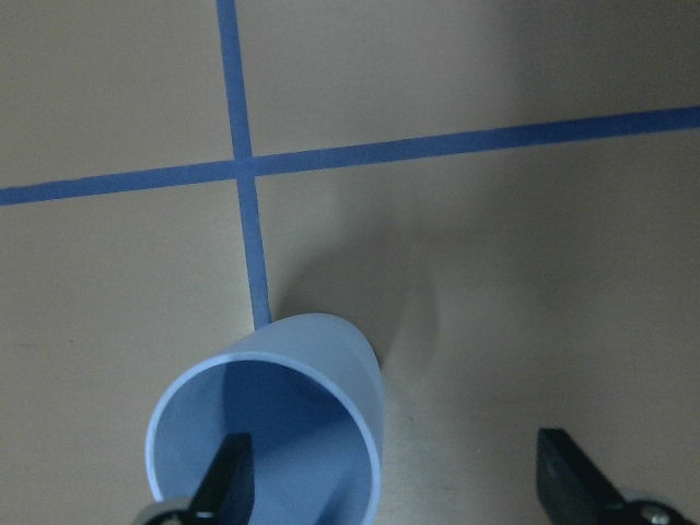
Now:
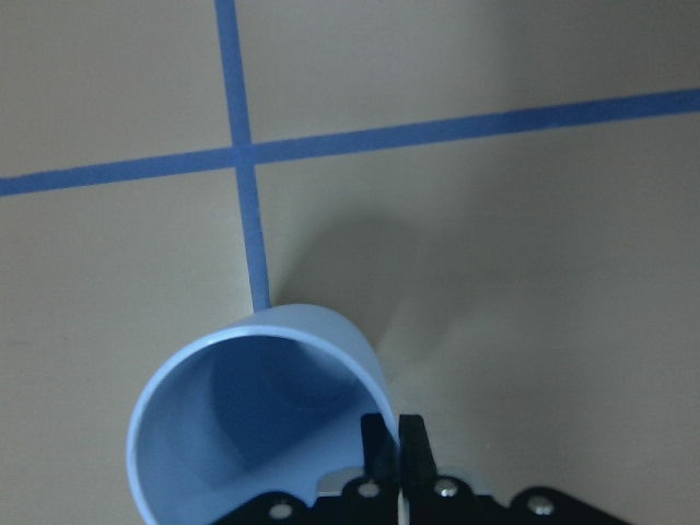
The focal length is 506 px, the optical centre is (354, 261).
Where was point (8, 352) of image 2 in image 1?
[16, 354]
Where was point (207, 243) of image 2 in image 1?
[209, 251]
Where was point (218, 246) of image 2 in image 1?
[219, 254]
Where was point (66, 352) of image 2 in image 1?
[72, 355]
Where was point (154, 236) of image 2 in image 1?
[158, 244]
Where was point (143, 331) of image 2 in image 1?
[147, 335]
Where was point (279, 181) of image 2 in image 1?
[279, 192]
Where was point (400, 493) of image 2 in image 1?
out of view
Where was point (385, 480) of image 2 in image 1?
moved
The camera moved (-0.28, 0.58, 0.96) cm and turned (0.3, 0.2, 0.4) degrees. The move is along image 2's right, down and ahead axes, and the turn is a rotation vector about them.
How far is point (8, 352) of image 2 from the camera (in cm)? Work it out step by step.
Same point in image 1: (16, 354)
Lens distortion: small
Without the rotation = (16, 354) rotated by (-0.3, -0.2, -0.4) degrees = (14, 359)
Shift in y = 359 − 352 = 7 px, too small to triangulate
Depth by eye ≈ 28.8 cm
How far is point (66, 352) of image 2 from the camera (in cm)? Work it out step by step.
Same point in image 1: (72, 355)
Lens distortion: small
Without the rotation = (72, 355) rotated by (-0.3, -0.2, -0.4) degrees = (70, 360)
Shift in y = 360 − 352 = 8 px, too small to triangulate
Depth by eye ≈ 28.2 cm
